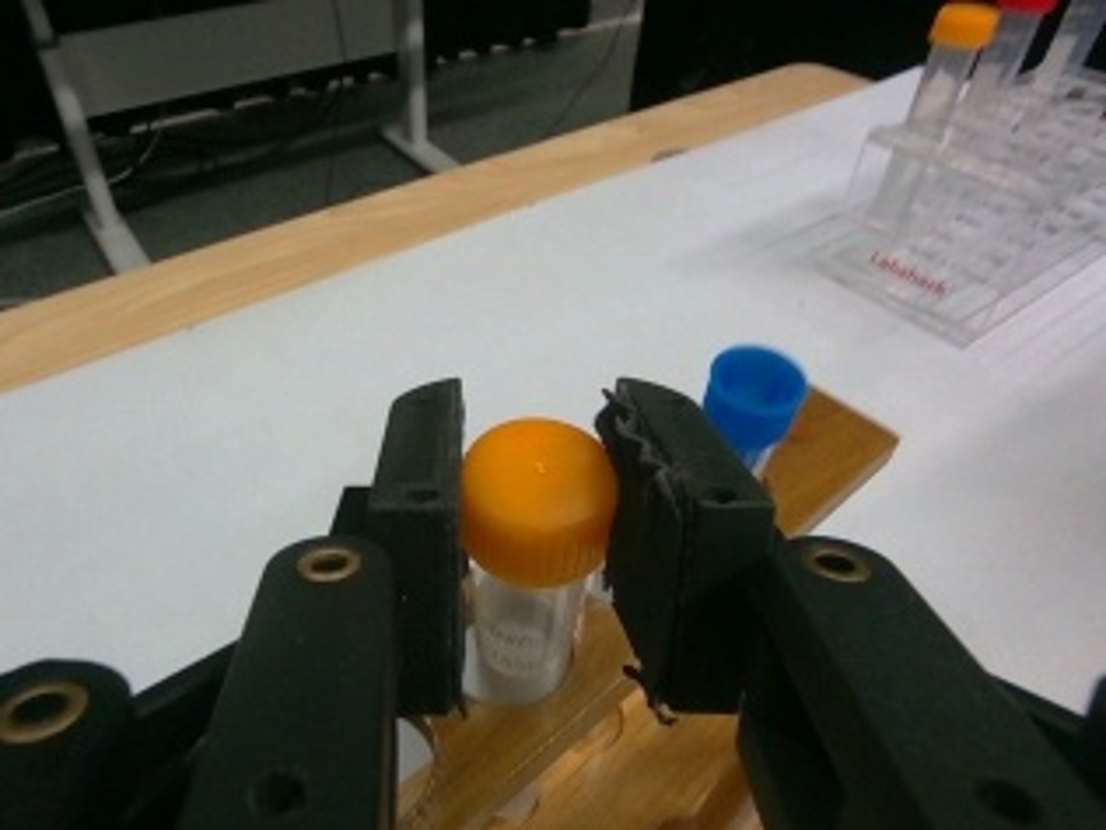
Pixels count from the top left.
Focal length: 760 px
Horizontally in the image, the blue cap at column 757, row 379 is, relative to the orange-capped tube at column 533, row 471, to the right.
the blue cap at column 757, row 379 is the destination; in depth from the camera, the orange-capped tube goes farther
